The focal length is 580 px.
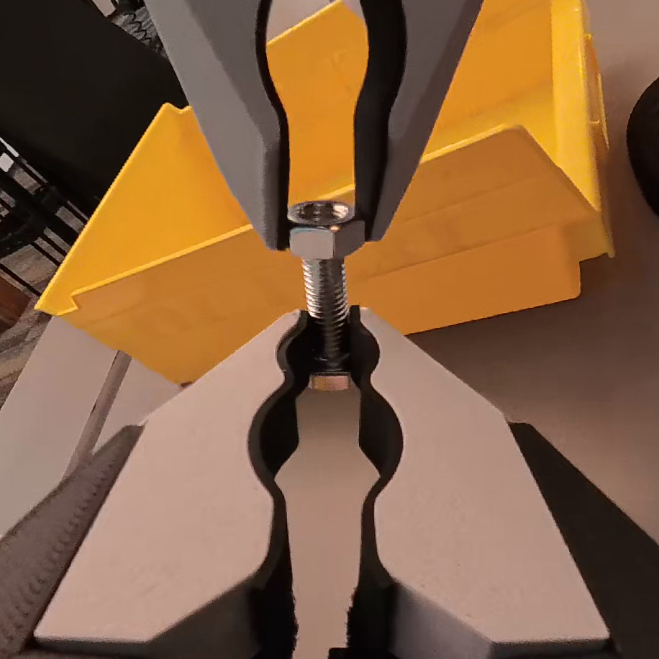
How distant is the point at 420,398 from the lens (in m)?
0.100

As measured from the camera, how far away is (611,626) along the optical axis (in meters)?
0.063

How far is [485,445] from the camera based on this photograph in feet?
0.293

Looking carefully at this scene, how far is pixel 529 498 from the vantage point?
0.261ft

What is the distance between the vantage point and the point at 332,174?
18.13 inches

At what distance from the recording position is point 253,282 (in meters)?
0.284

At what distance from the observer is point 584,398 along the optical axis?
0.229m

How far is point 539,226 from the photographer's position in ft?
0.743

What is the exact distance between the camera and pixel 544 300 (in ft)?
0.867

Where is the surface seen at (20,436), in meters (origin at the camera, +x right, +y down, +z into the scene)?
(-0.258, 0.092, 0.485)
